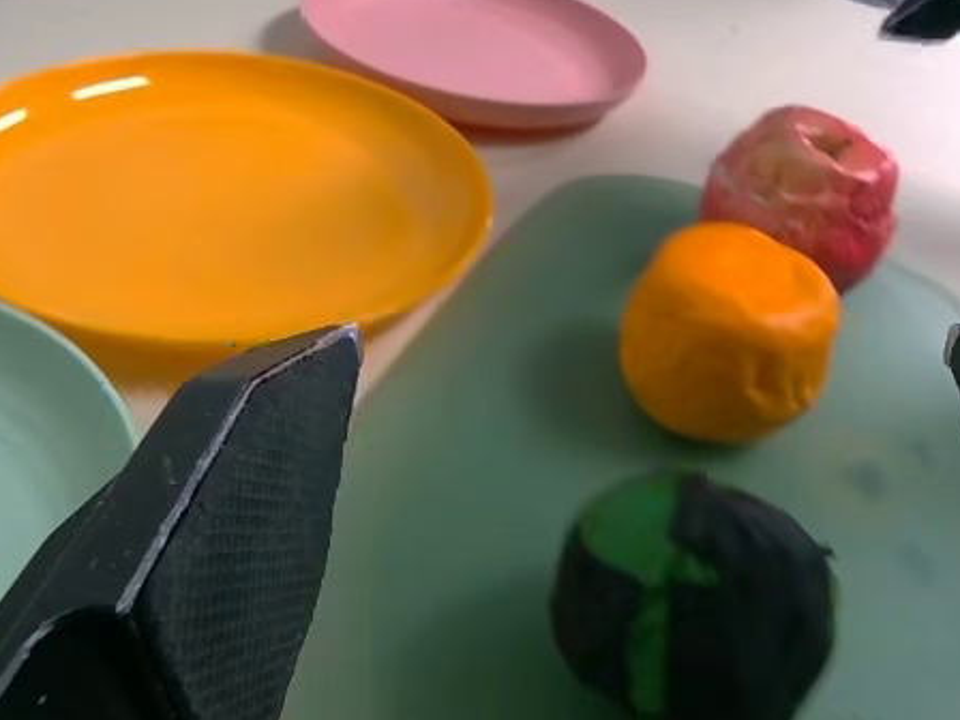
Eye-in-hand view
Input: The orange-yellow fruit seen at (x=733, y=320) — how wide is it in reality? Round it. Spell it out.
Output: Six centimetres
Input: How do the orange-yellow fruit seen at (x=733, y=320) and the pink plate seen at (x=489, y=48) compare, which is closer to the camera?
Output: The orange-yellow fruit
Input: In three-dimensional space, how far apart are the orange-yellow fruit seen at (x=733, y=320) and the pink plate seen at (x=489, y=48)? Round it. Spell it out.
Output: Thirty-two centimetres
